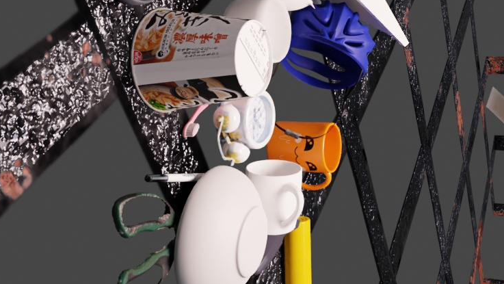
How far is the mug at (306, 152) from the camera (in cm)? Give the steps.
Opposite edges: (266, 154), (341, 154)
True size ≈ 11.9 cm
Apparent size = 341 - 266 = 75 px
Focal length ≈ 630 px
Distance from the camera = focal length * true size / apparent size = 630 * 11.9 / 75 = 100.0 cm
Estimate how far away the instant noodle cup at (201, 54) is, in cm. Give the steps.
Opposite edges: (130, 58), (271, 58)
True size ≈ 16.2 cm
Apparent size = 271 - 130 = 141 px
Distance from the camera = focal length * true size / apparent size = 630 * 16.2 / 141 = 72.4 cm
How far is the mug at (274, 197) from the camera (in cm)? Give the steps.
Opposite edges: (274, 159), (274, 236)
True size ≈ 10.8 cm
Apparent size = 236 - 159 = 77 px
Distance from the camera = focal length * true size / apparent size = 630 * 10.8 / 77 = 88.4 cm
